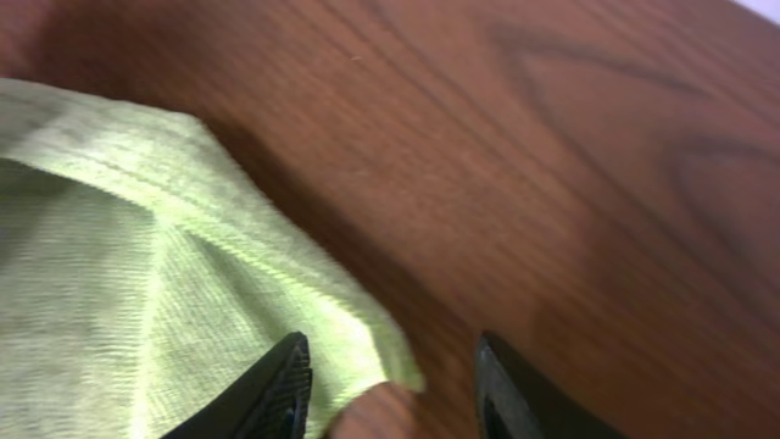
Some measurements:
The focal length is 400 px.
Only counting the approach direction, the green fabric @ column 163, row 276 is forward of the fingertip plane by 0.054 m.
The side of the gripper that the green fabric is on is the left.
